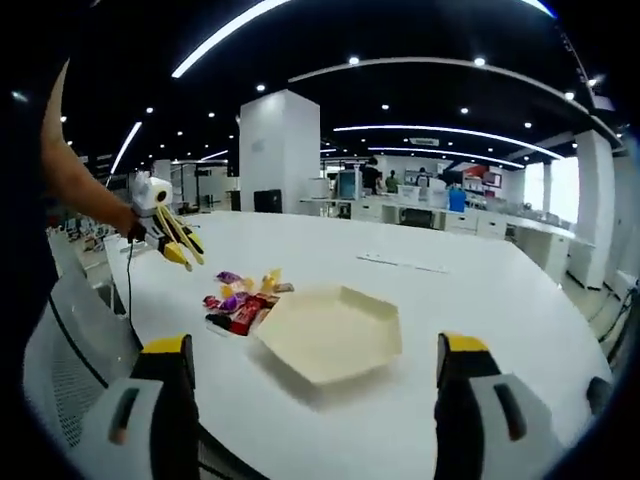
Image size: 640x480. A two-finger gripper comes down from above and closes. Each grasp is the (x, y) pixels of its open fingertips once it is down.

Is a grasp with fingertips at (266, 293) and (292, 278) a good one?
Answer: No

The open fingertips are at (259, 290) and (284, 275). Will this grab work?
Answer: Yes

